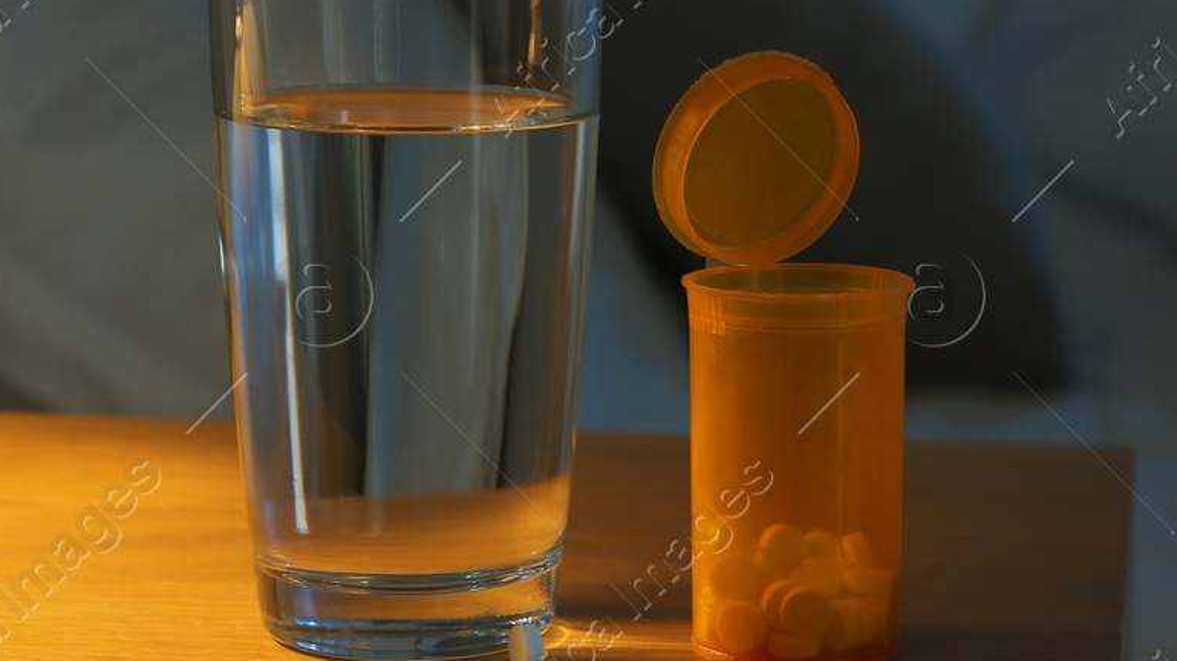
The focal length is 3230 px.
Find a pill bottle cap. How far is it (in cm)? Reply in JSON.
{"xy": [756, 159], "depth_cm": 63.7}
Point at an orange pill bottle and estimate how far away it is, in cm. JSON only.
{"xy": [782, 375], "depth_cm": 62.6}
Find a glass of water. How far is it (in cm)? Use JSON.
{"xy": [407, 245], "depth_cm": 60.7}
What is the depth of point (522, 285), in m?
0.619
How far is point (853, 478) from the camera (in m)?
0.628
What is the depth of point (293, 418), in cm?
61.6
